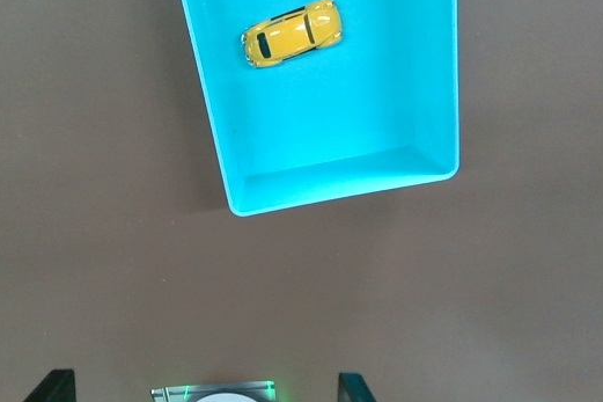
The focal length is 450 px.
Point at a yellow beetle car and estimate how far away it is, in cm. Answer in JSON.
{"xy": [298, 31], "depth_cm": 46.8}
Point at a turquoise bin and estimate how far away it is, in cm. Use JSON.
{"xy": [351, 118], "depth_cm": 53.8}
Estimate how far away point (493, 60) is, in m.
0.509
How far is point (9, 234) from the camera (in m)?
0.609
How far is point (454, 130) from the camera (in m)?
0.435
